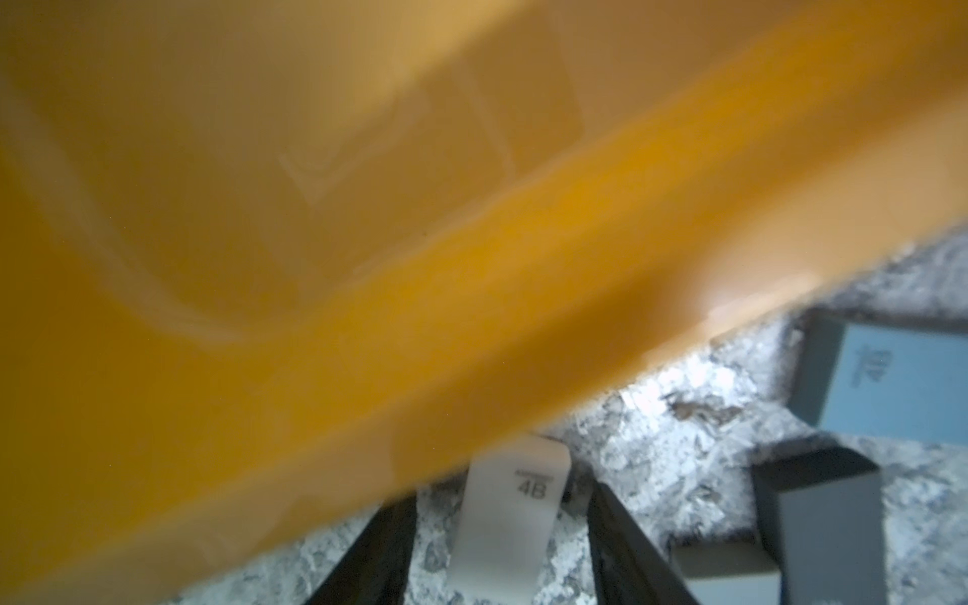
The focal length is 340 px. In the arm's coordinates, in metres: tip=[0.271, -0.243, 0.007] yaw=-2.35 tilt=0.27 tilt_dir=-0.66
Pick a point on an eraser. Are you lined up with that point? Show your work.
Eraser: pixel (498, 535)
Where the gripper would land: (495, 500)
Error right in the image ≈ 0.001 m
Error up in the image ≈ -0.004 m
Image right, in the arm's axes = (cos(yaw), sin(yaw)) = (cos(-2.35), sin(-2.35)) = (-0.703, -0.711)
Image up, in the arm's axes = (-sin(yaw), cos(yaw)) = (0.711, -0.703)
Move = error right * image right + error up * image up = 0.001 * (-0.703, -0.711) + (-0.004) * (0.711, -0.703) = (-0.004, 0.002) m
Target = tip + move = (0.271, -0.243) + (-0.004, 0.002) = (0.267, -0.241) m
Length of the move = sqrt((-0.004)^2 + 0.002^2) = 0.004 m
Lined up (within 0.02 m)? 0.004 < 0.02, so yes
